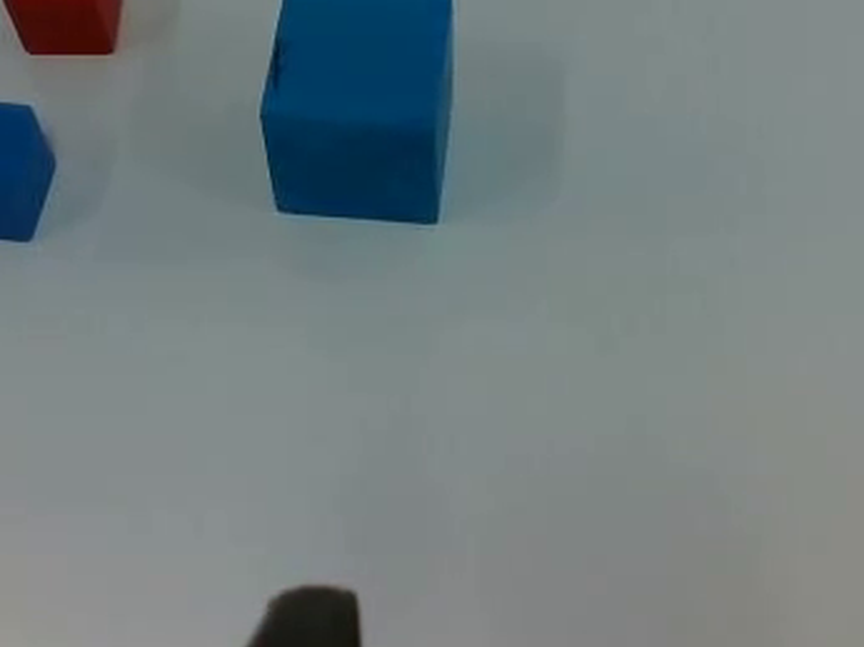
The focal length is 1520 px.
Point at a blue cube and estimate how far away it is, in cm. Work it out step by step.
Position in the image: (358, 96)
Edges: (262, 93), (451, 107)
Size in pixels = sqrt((451 - 262)^2 + (107 - 93)^2) = 190 px
Actual size ≈ 5.2 cm
Depth = focal length * actual size / size in pixels = 1520 * 5.2 / 190 = 41.6 cm
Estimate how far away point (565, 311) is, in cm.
43.0
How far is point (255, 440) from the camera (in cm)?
40.3
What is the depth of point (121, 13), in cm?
50.5
